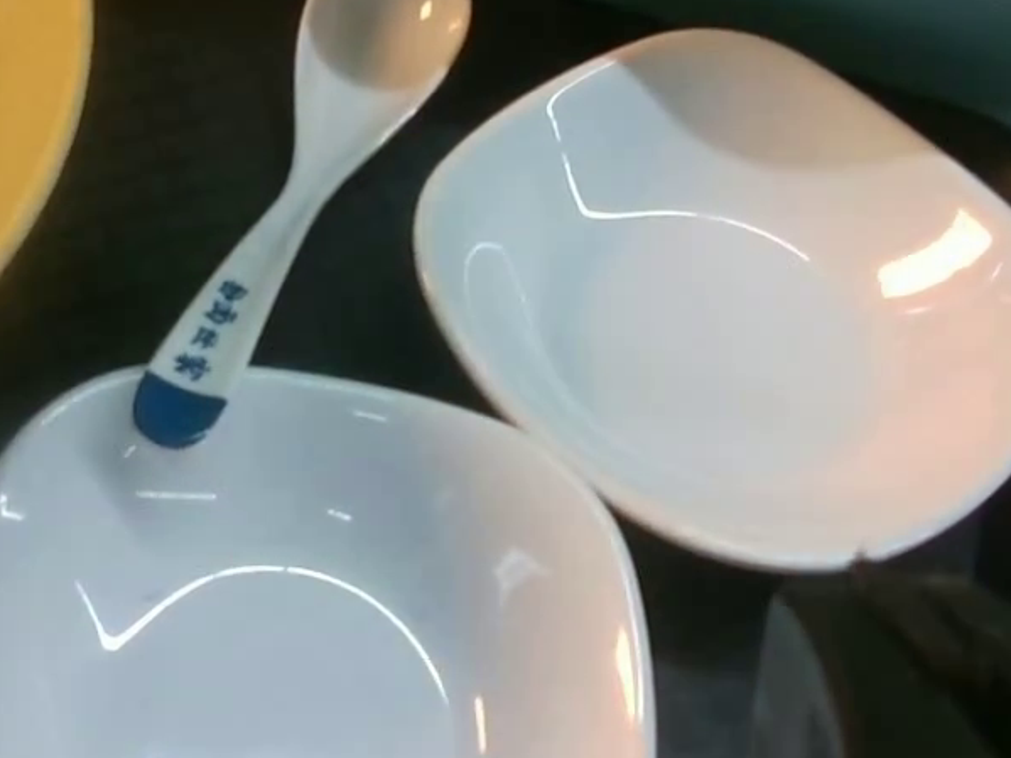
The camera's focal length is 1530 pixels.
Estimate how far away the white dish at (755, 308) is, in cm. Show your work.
True size ≈ 13.0 cm
Opposite edges: (514, 105), (982, 500)
Size in the image = sqrt((982 - 514)^2 + (500 - 105)^2) = 612 px
Depth = focal length * true size / size in the image = 1530 * 13.0 / 612 = 32.5 cm
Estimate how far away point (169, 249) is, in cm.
35.7
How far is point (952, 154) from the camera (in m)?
0.379
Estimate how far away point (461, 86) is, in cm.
38.9
